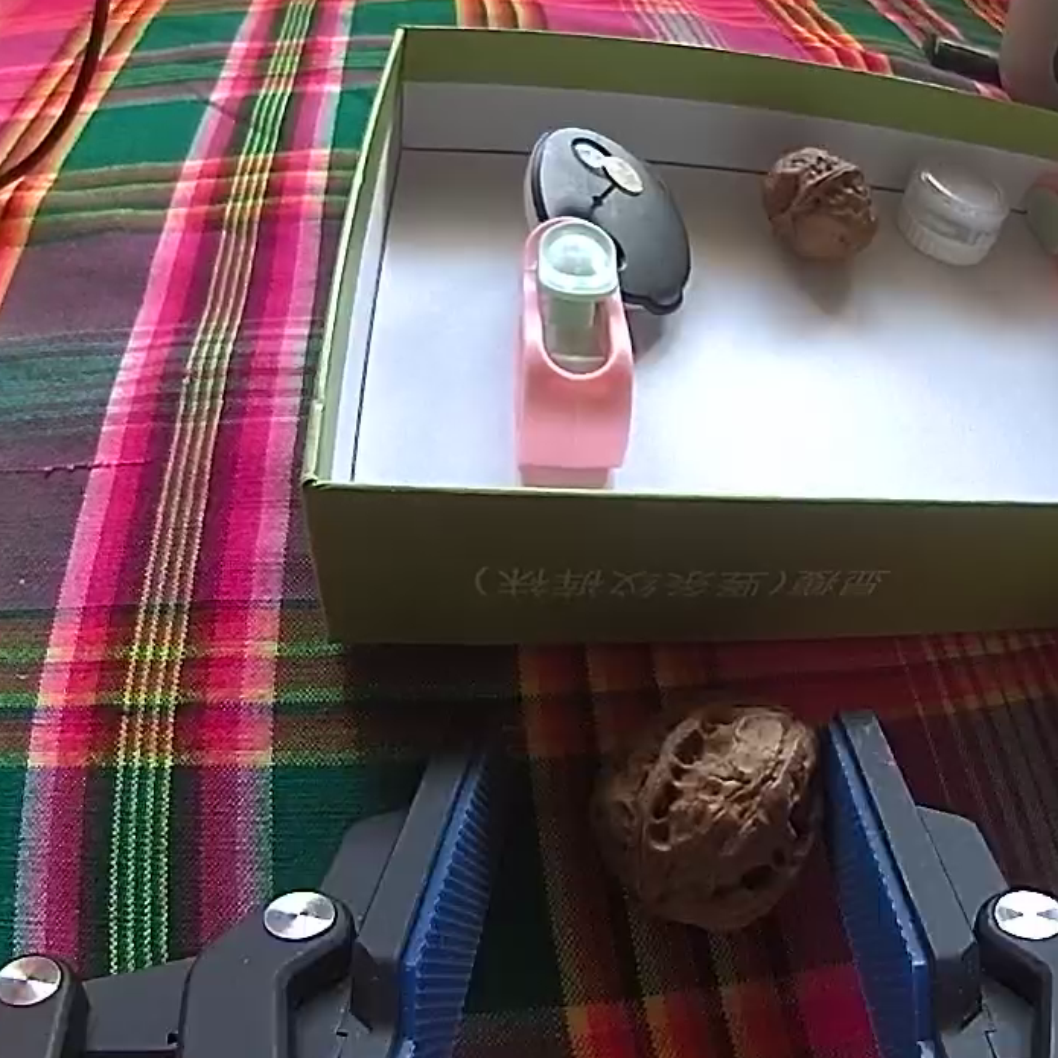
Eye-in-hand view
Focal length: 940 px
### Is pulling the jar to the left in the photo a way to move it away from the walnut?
no

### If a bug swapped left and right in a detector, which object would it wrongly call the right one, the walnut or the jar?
the walnut

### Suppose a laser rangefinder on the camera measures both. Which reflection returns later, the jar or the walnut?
the jar

